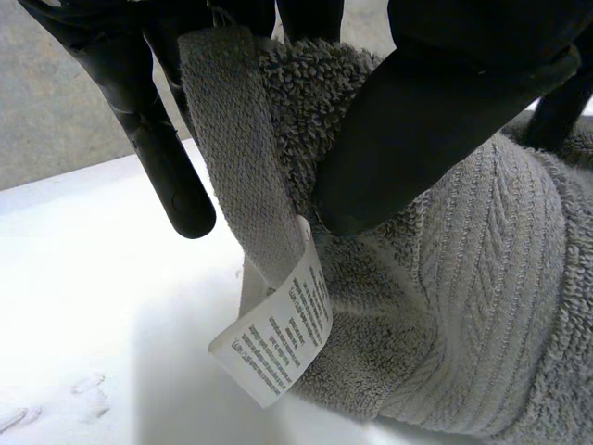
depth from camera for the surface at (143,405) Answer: roughly 27.8 cm
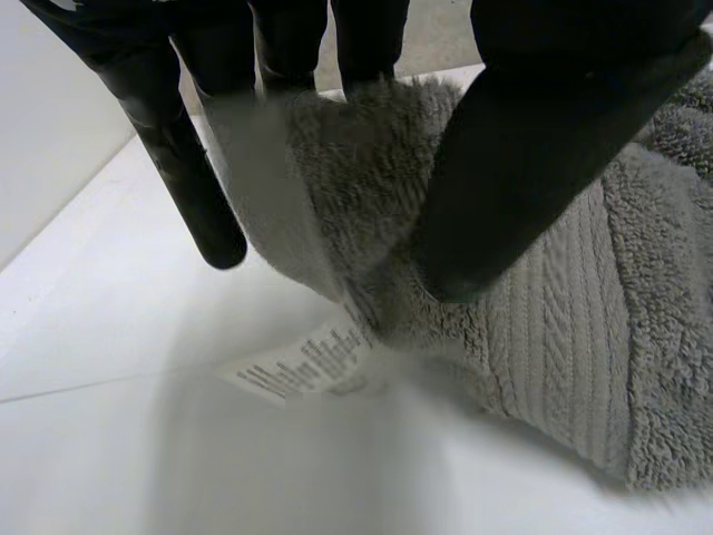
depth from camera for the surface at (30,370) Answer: roughly 35.8 cm
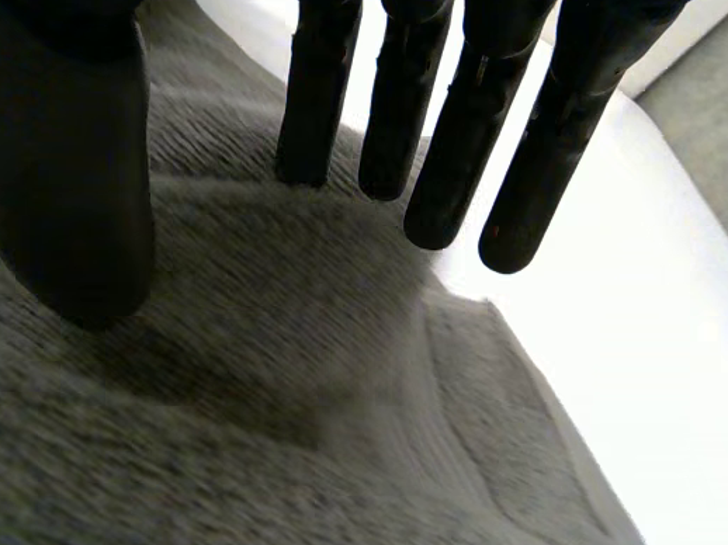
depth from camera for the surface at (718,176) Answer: roughly 67.8 cm
